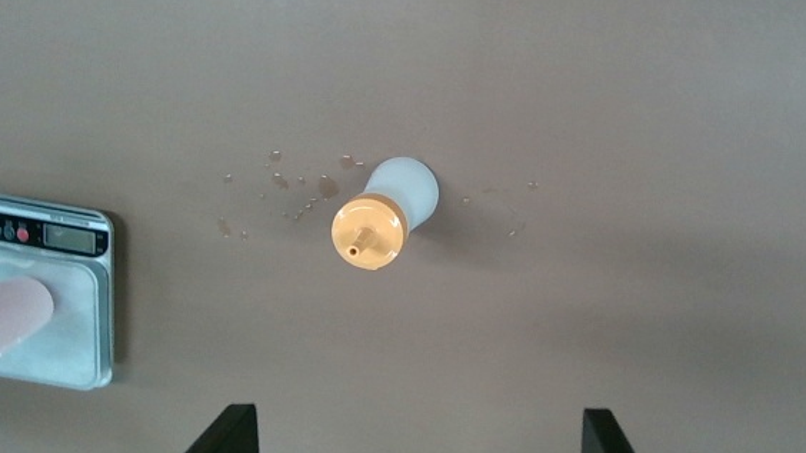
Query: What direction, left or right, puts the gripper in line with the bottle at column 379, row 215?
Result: left
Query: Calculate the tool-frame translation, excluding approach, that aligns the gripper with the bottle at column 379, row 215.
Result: 4.6 cm to the left; 3.5 cm up
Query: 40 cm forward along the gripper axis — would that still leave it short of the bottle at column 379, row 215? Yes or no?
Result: no
